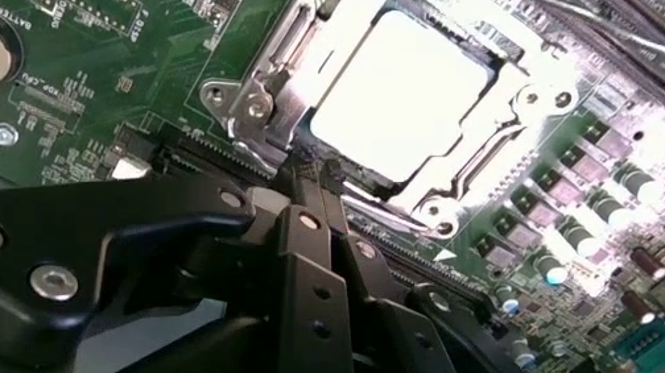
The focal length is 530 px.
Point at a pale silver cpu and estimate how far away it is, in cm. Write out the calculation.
Location: (399, 92)
Edge pixels: (358, 163), (444, 38)
Size in pixels = √((444 - 358)² + (163 - 38)²) = 152 px
True size ≈ 4.4 cm
Depth = focal length · true size / size in pixels = 530 · 4.4 / 152 = 15.3 cm
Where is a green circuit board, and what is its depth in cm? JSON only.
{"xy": [110, 27], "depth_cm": 15.2}
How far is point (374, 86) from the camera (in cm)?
15.3
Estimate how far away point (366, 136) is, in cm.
16.1
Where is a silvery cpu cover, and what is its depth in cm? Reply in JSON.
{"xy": [280, 66], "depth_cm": 15.2}
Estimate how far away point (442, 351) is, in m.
0.092
